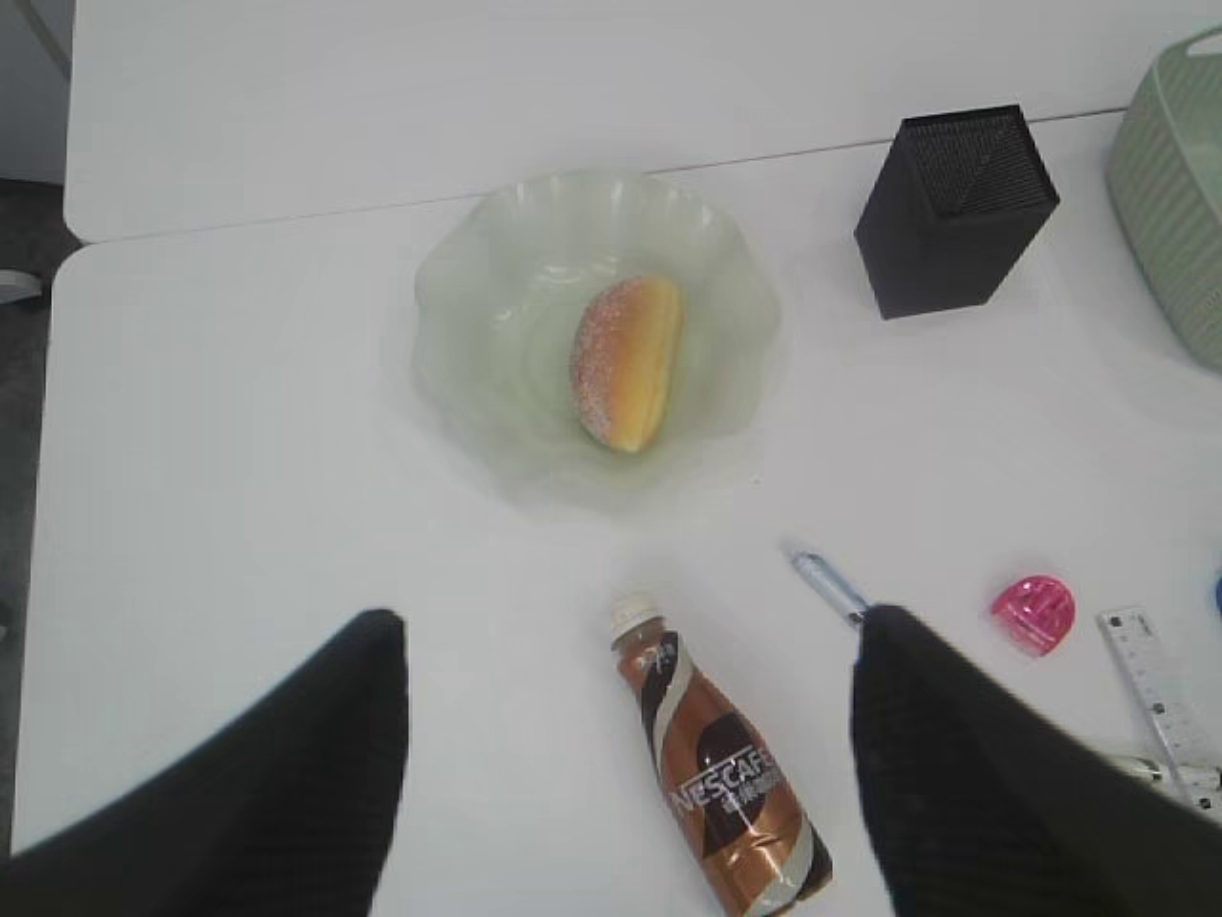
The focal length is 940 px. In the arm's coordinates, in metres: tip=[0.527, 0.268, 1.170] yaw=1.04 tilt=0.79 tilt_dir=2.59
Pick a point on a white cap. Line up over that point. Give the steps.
White cap: pixel (634, 610)
Spot straight below the gripper: (596, 809)
Offset right in the picture ≈ 0.018 m
Offset up in the picture ≈ 0.096 m
Picture right, in the arm's axes = (cos(yaw), sin(yaw)) = (cos(1.04), sin(1.04)) = (0.506, 0.862)
Picture up, in the arm's axes = (-sin(yaw), cos(yaw)) = (-0.862, 0.506)
Move = offset right · picture right + offset up · picture up = 0.018 · (0.506, 0.862) + 0.096 · (-0.862, 0.506) = (-0.074, 0.064) m
New position = tip + move = (0.527, 0.268) + (-0.074, 0.064) = (0.453, 0.332) m
Distance to move = √((-0.074)² + 0.064²) = 0.098 m
Already lined up (within 0.02 m)? 0.098 ≥ 0.02, so no
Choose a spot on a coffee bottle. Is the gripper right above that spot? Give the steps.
Coffee bottle: pixel (749, 831)
Spot straight below the gripper: (596, 809)
Offset right in the picture ≈ 0.071 m
Offset up in the picture ≈ -0.010 m
Picture right, in the arm's axes = (cos(yaw), sin(yaw)) = (cos(1.04), sin(1.04)) = (0.506, 0.862)
Picture up, in the arm's axes = (-sin(yaw), cos(yaw)) = (-0.862, 0.506)
Move = offset right · picture right + offset up · picture up = 0.071 · (0.506, 0.862) + (-0.010) · (-0.862, 0.506) = (0.045, 0.056) m
New position = tip + move = (0.527, 0.268) + (0.045, 0.056) = (0.572, 0.324) m
Distance to move = √(0.045² + 0.056²) = 0.072 m
Lined up (within 0.02 m)? 0.072 ≥ 0.02, so no
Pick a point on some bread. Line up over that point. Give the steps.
Bread: pixel (625, 344)
Spot straight below the gripper: (596, 809)
Offset right in the picture ≈ 0.010 m
Offset up in the picture ≈ 0.245 m
Picture right, in the arm's axes = (cos(yaw), sin(yaw)) = (cos(1.04), sin(1.04)) = (0.506, 0.862)
Picture up, in the arm's axes = (-sin(yaw), cos(yaw)) = (-0.862, 0.506)
Move = offset right · picture right + offset up · picture up = 0.010 · (0.506, 0.862) + 0.245 · (-0.862, 0.506) = (-0.206, 0.133) m
New position = tip + move = (0.527, 0.268) + (-0.206, 0.133) = (0.321, 0.401) m
Distance to move = √((-0.206)² + 0.133²) = 0.245 m
Already lined up (within 0.02 m)? 0.245 ≥ 0.02, so no
